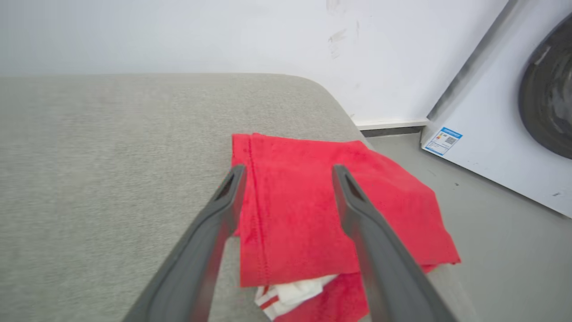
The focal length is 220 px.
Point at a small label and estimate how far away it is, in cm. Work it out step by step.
Position in the image: (443, 139)
Endpoints: (431, 152), (453, 130)
Apparent size = √((453 - 431)² + (152 - 130)²) = 31 px
Real size ≈ 11.0 cm
Distance = focal length × real size / apparent size = 220 × 11.0 / 31 = 78.1 cm
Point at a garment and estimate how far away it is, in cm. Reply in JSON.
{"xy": [304, 210], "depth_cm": 19.4}
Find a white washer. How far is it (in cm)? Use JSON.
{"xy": [514, 133], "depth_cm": 67.8}
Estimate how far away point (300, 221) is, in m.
0.19
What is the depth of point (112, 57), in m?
0.45
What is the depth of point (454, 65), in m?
0.72
